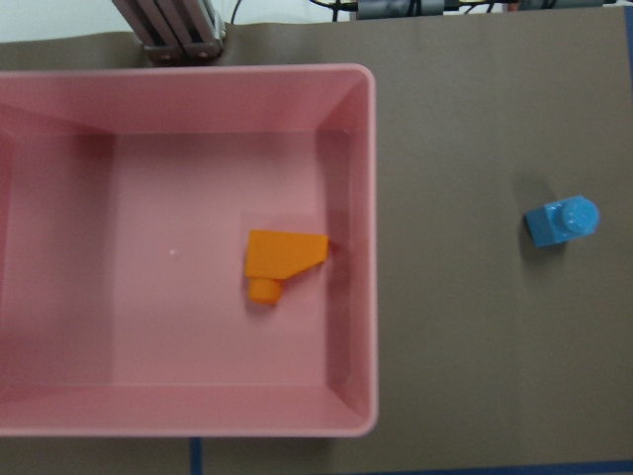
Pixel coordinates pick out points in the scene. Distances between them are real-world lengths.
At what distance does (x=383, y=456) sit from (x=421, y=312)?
0.398ft

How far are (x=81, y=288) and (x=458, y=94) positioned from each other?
370mm

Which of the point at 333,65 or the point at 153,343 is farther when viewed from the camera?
the point at 153,343

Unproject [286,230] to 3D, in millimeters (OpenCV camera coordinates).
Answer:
(-27, -5, 395)

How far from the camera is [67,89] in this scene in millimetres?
330

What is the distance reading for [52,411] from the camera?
325 millimetres

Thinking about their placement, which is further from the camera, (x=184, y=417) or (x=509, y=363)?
(x=509, y=363)

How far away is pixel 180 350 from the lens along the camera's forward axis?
1.262 feet

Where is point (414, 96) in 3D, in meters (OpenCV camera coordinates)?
(0.086, -0.124, 0.407)

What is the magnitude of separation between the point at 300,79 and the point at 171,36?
139 millimetres

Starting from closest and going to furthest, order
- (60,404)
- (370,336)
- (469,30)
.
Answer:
(370,336) < (60,404) < (469,30)

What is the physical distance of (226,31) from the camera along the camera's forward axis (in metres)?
0.418

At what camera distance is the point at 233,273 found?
15.40 inches

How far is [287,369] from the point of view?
38.1 cm

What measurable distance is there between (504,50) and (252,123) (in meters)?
0.235

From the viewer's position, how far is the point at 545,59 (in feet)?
1.341

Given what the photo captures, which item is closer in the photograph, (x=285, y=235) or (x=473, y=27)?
(x=285, y=235)

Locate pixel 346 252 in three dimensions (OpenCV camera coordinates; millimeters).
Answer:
(25, 14, 391)

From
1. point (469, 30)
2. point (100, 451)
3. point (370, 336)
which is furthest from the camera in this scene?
point (469, 30)

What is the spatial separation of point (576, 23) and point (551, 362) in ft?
0.991

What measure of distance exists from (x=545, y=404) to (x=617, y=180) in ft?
0.659

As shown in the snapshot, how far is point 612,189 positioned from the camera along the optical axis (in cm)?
39.4

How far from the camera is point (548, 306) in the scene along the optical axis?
0.384 m
